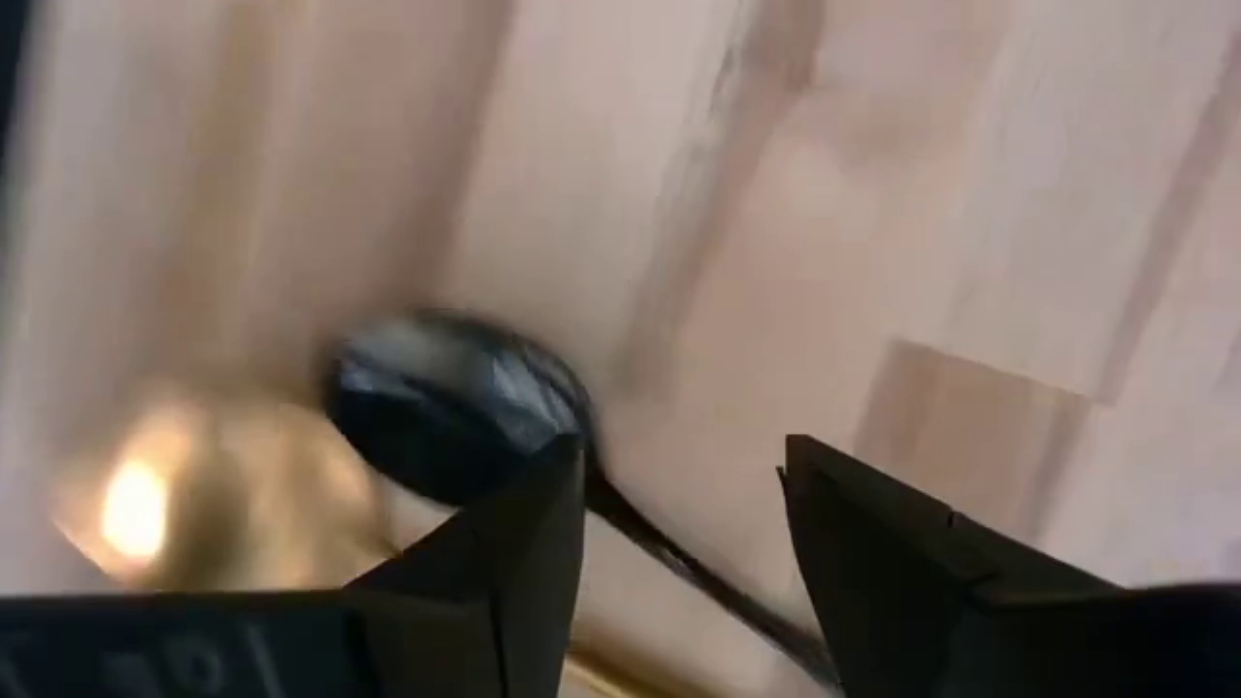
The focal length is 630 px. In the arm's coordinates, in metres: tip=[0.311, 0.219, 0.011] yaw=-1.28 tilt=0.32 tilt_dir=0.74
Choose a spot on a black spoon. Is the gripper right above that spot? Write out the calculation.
Black spoon: at (456, 410)
Where the gripper would land: (697, 436)
Offset right in the image ≈ -0.045 m
Offset up in the image ≈ 0.005 m
Image right, in the arm's axes = (cos(yaw), sin(yaw)) = (cos(-1.28), sin(-1.28)) = (0.287, -0.958)
Image up, in the arm's axes = (-sin(yaw), cos(yaw)) = (0.958, 0.287)
Move = offset right × image right + offset up × image up = -0.045 × (0.287, -0.958) + 0.005 × (0.958, 0.287) = (-0.008, 0.045) m
Target = tip + move = (0.311, 0.219) + (-0.008, 0.045) = (0.303, 0.264) m
Length of the move = √((-0.008)² + 0.045²) = 0.046 m
Lined up (within 0.02 m)? 0.046 ≥ 0.02, so no
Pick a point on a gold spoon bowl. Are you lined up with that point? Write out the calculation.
Gold spoon bowl: at (138, 508)
Where the gripper would land: (697, 436)
Offset right in the image ≈ -0.093 m
Offset up in the image ≈ -0.010 m
Image right, in the arm's axes = (cos(yaw), sin(yaw)) = (cos(-1.28), sin(-1.28)) = (0.287, -0.958)
Image up, in the arm's axes = (-sin(yaw), cos(yaw)) = (0.958, 0.287)
Move = offset right × image right + offset up × image up = -0.093 × (0.287, -0.958) + (-0.010) × (0.958, 0.287) = (-0.036, 0.086) m
Target = tip + move = (0.311, 0.219) + (-0.036, 0.086) = (0.275, 0.305) m
Length of the move = √((-0.036)² + 0.086²) = 0.093 m
Lined up (within 0.02 m)? 0.093 ≥ 0.02, so no
